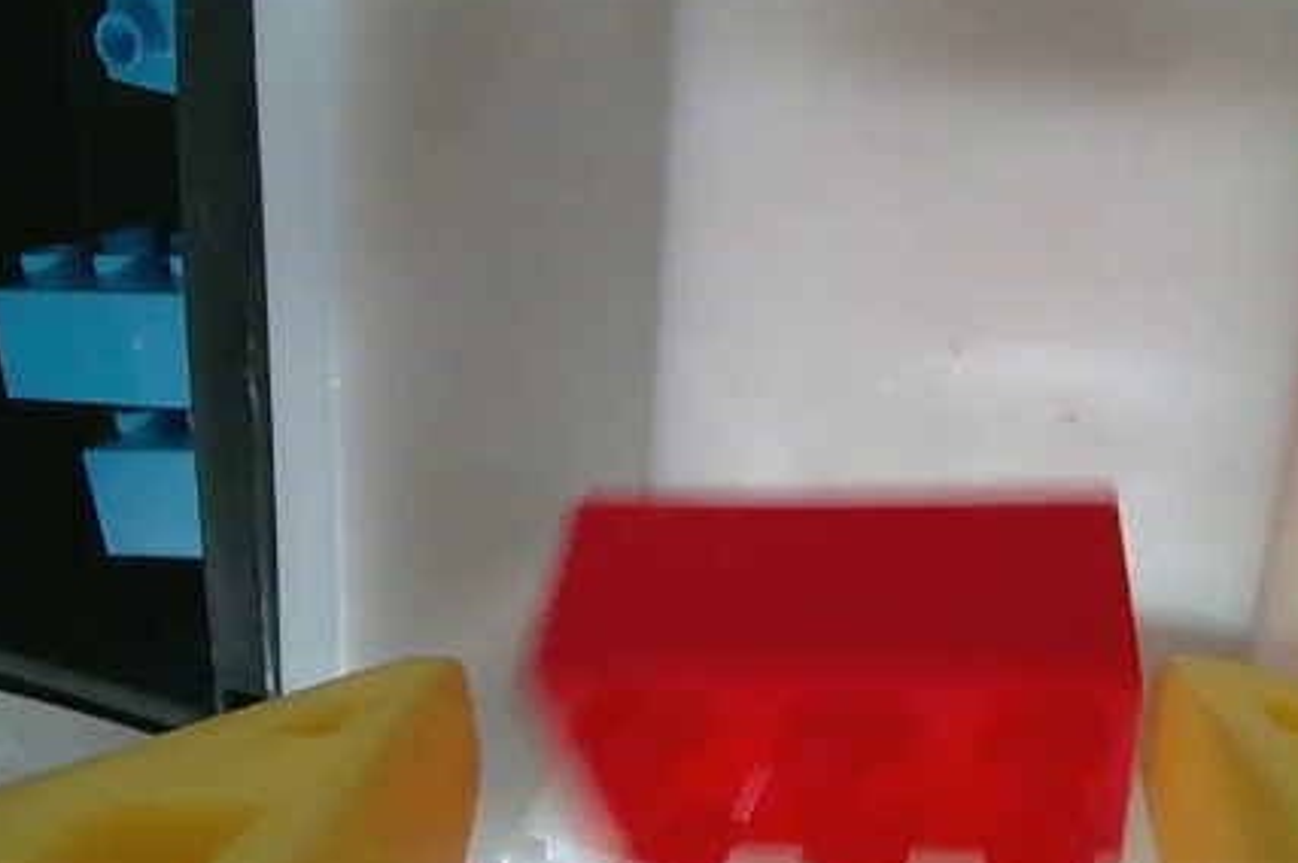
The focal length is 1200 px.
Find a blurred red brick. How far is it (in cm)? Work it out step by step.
Location: (840, 712)
Edges: (539, 698), (1141, 693)
Size in pixels = √((1141 − 539)² + (698 − 693)²) = 602 px
True size ≈ 4.7 cm
Distance from the camera = focal length × true size ÷ size in pixels = 1200 × 4.7 ÷ 602 = 9.4 cm
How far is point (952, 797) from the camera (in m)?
0.096
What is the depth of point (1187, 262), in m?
0.169
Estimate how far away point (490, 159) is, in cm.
14.1
